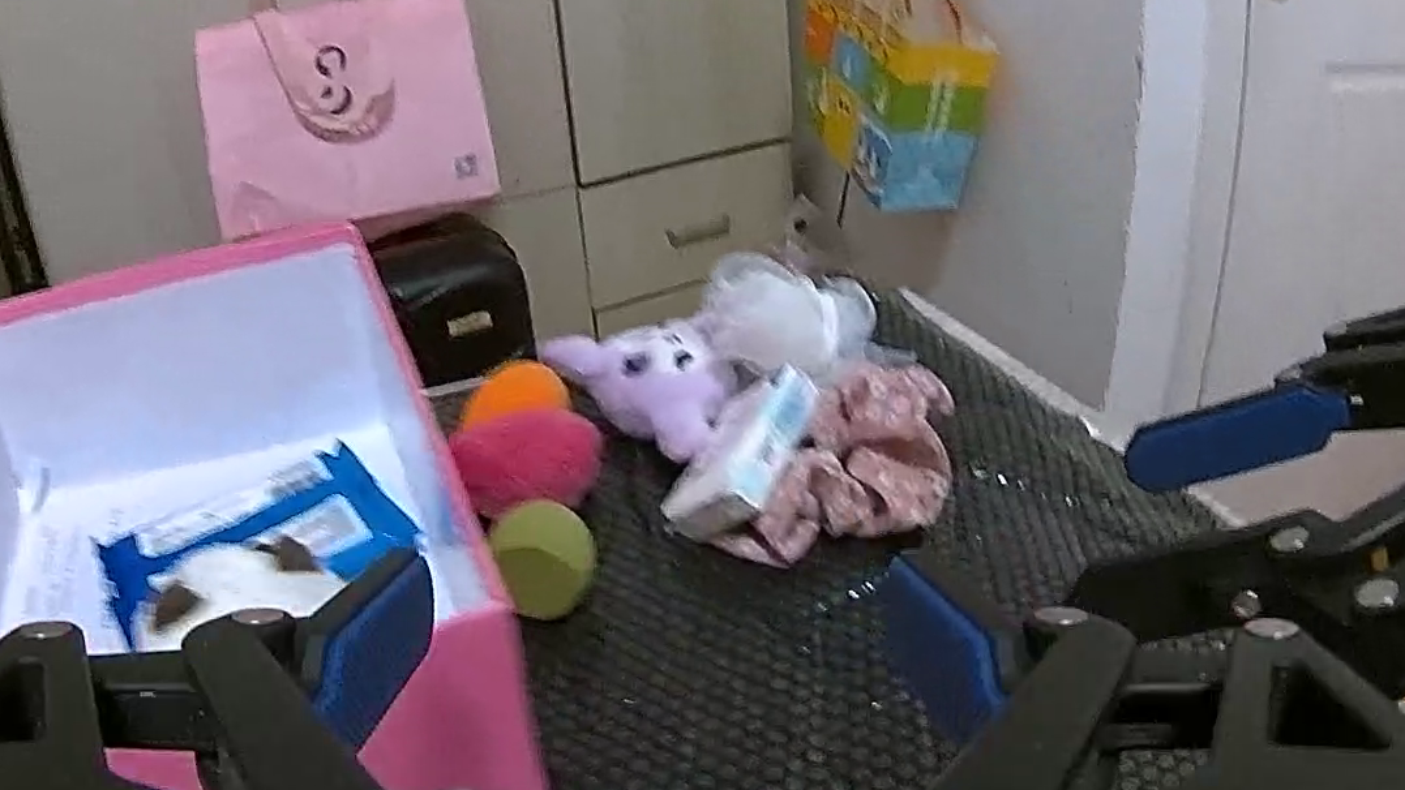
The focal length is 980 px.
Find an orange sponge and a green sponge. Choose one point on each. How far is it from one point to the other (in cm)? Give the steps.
Orange sponge: at (523, 385), depth ≈ 44.3 cm
Green sponge: at (545, 561), depth ≈ 33.8 cm
Difference across the image ≈ 6.1 cm
Depth difference = 44.3 - 33.8 = 10.5 cm
Straight-line distance = sqrt(difference across the image^2 + depth difference^2) = sqrt(6.1^2 + 10.5^2) = 12.1 cm
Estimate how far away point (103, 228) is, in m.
1.03
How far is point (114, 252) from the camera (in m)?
1.04
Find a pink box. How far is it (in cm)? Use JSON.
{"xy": [89, 408], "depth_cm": 41.5}
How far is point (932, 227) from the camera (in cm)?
116.3
